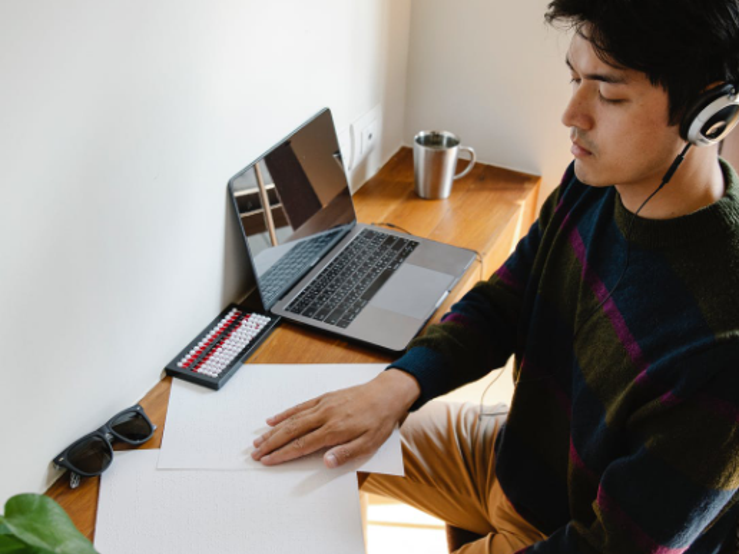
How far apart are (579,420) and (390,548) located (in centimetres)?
85

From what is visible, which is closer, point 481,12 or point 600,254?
point 600,254

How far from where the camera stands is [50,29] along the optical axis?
96 centimetres

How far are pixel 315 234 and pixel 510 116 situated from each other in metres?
0.65

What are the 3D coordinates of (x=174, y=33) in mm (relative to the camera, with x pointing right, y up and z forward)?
(-269, 334, 1198)

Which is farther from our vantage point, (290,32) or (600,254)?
(290,32)

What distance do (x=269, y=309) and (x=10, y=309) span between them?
0.57 metres

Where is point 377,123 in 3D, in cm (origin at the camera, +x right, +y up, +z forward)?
(2, 35, 202)

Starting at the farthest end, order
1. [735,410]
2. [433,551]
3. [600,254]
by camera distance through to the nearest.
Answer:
[433,551], [600,254], [735,410]

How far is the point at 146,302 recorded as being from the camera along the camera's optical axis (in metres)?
1.27

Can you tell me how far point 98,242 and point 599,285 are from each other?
0.69m

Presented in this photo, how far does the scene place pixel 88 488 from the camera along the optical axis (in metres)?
1.15

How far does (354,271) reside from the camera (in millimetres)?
1656

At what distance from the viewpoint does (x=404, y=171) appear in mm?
2090

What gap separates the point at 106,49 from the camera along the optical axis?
3.51ft

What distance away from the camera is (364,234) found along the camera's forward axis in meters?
1.79

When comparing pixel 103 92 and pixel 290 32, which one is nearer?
pixel 103 92

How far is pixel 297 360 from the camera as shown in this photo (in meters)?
1.42

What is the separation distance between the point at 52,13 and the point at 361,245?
0.88 metres

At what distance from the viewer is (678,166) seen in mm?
1102

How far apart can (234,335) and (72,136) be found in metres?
0.50

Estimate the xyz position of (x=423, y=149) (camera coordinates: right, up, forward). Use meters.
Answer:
(0.11, 0.27, 1.90)

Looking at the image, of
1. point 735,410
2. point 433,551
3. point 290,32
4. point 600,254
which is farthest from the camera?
point 433,551
